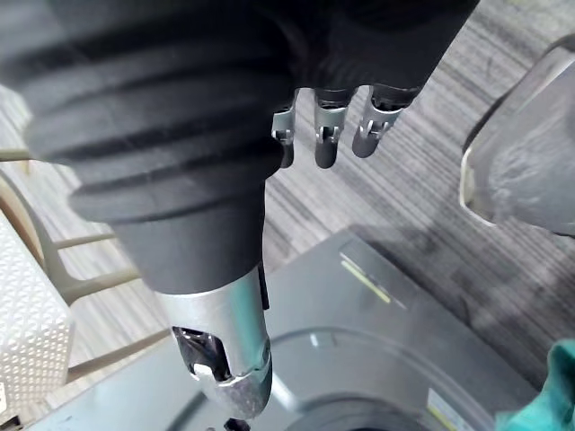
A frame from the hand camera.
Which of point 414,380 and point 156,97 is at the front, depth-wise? Point 156,97.
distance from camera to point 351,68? Around 78 millimeters.
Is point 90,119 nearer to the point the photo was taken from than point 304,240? Yes.
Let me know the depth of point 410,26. Around 66 millimeters.
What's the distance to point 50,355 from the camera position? Around 354 millimeters.
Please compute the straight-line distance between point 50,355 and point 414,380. Around 464 millimeters.
